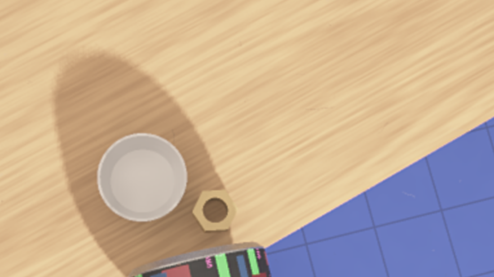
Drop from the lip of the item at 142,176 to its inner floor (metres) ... 0.015 metres
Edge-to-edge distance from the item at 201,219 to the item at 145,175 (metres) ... 0.011 metres
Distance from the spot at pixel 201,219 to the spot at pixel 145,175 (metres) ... 0.048 metres
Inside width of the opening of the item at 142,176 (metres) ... 0.054 metres
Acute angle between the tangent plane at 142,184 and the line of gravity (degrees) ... 90°
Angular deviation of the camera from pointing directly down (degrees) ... 13°
